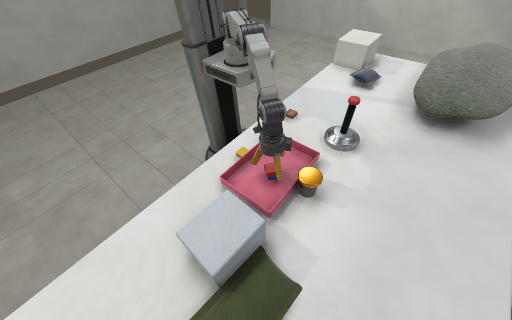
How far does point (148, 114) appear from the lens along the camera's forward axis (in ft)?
7.937

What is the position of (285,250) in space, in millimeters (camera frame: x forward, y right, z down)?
(641, 90, 275)

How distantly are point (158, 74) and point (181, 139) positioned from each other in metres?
1.606

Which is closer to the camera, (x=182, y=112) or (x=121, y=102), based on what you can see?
(x=182, y=112)

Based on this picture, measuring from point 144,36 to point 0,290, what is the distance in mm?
4178

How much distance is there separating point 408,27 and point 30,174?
4.751 m

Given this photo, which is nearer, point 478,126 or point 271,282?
point 271,282

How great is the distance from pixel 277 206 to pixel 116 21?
4.498 metres

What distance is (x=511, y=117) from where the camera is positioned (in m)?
1.007

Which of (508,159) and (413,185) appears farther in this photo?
(508,159)

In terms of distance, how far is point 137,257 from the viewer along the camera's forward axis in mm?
646

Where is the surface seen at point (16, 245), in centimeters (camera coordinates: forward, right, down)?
(143.9, -163.3, 58.3)

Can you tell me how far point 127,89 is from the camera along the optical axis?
2.837 meters

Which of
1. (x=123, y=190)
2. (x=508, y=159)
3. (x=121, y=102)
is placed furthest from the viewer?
(x=121, y=102)

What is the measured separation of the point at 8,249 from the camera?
55.99 inches

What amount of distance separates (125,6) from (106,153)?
3.068 meters

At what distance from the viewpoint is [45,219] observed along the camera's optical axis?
5.129 feet

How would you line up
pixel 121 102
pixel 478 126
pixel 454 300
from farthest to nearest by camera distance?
pixel 121 102
pixel 478 126
pixel 454 300

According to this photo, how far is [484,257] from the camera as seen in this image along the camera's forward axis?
603 millimetres

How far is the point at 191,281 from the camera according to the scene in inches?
23.43

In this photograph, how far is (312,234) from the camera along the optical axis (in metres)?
0.670

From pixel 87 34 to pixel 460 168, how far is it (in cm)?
475.2

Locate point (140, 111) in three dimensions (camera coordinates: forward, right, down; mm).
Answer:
(2468, -1351, -567)
